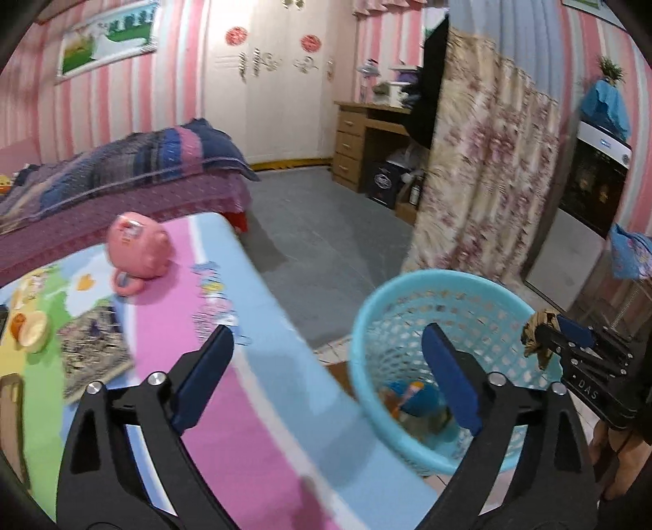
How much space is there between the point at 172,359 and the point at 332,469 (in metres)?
0.161

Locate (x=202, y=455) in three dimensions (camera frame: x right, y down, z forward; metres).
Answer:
(-0.088, 0.139, 0.122)

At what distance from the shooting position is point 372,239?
140.1cm

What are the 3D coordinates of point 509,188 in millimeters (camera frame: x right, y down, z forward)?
(630, -244, 674)

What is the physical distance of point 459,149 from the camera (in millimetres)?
537

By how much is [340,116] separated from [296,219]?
3.536 ft

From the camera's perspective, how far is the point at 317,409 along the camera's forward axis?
0.552ft

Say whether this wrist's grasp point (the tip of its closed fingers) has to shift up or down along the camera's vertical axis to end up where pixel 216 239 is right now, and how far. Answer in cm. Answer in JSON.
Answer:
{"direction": "up", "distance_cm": 6.5}

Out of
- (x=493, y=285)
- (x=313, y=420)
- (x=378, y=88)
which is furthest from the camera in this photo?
(x=378, y=88)

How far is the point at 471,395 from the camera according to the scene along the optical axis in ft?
0.205

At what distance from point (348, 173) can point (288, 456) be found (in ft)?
6.845

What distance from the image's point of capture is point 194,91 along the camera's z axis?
6.640 feet

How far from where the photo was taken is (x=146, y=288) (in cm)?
24.8

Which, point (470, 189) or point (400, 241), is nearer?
point (470, 189)

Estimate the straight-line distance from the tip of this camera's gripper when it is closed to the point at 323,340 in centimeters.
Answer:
73.7

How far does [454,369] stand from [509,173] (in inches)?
33.99

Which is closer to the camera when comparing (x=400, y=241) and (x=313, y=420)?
(x=313, y=420)

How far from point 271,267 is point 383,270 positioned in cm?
52.6

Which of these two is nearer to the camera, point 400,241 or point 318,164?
point 400,241

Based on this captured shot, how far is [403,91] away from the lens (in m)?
1.315

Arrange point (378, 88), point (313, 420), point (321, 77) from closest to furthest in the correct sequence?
1. point (313, 420)
2. point (378, 88)
3. point (321, 77)

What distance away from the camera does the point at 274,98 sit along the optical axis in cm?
202.1

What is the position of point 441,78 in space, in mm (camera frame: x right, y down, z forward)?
(552, -865, 877)

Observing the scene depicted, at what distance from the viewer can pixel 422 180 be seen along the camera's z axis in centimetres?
150.3

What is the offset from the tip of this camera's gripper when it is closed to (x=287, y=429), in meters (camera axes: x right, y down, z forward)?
(-0.027, 0.089, 0.021)

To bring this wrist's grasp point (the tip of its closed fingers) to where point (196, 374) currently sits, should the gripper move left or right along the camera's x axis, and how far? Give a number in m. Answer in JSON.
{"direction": "left", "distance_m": 0.046}

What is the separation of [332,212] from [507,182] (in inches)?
45.49
